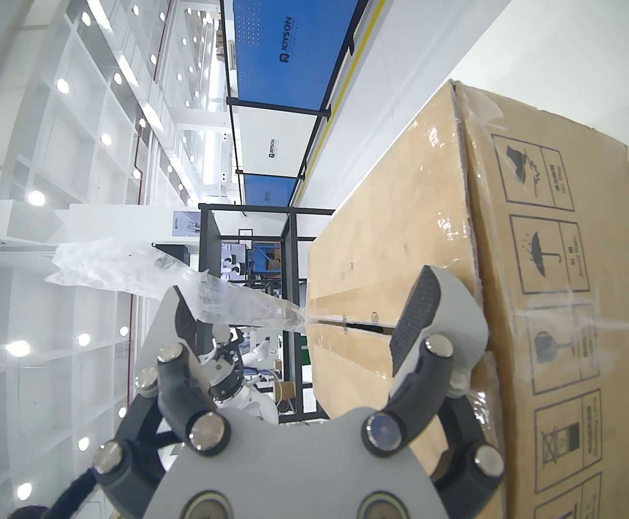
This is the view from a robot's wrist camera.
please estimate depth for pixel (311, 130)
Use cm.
291.5
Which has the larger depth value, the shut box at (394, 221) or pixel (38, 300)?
pixel (38, 300)
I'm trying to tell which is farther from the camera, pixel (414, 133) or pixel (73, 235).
pixel (73, 235)
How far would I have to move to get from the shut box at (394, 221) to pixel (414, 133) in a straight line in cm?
5.4
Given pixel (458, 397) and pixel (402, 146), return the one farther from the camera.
pixel (402, 146)
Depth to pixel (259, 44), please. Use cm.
194.1
